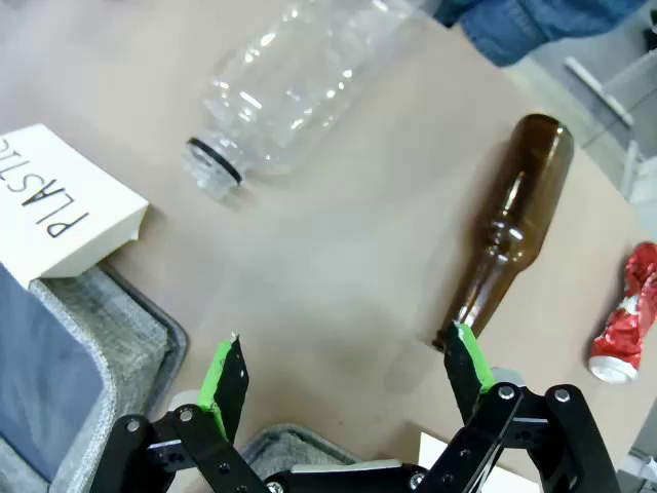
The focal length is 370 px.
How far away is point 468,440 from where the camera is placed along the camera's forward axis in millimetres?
77

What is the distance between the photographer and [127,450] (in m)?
0.080

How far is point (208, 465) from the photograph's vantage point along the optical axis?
0.253ft

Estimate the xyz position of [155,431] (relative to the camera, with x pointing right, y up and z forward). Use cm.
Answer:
(-4.8, -5.0, 9.2)

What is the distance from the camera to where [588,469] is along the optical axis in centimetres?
6.0

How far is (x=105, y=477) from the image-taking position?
0.073m

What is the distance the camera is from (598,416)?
0.705ft

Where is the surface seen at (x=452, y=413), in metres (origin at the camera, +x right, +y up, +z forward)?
(0.086, -0.102, 0.221)

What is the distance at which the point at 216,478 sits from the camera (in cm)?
7.5

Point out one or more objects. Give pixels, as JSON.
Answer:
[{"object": "dented red can", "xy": [626, 317]}]

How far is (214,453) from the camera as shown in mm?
81

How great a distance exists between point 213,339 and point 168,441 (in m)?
0.145
